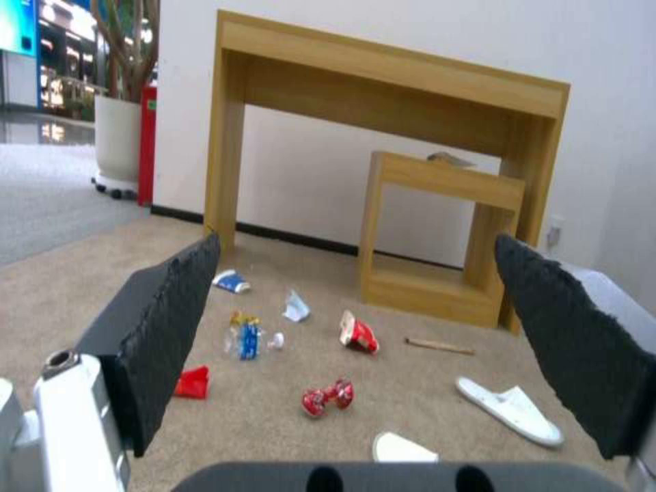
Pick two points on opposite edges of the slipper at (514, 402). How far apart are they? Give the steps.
Actual span ≈ 9.1 cm
Edges: (502, 421), (523, 391)
Span in the image = sqrt((523 - 502)^2 + (421 - 391)^2) = 37 px
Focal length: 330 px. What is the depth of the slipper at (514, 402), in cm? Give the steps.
Distance = focal length * actual span / span in the image = 330 * 9.1 / 37 = 81.2 cm
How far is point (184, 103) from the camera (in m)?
1.89
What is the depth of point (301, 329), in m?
1.09
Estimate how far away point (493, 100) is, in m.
1.28
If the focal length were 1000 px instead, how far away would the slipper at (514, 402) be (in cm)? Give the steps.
Distance = focal length * actual span / span in the image = 1000 * 9.1 / 37 = 245.9 cm
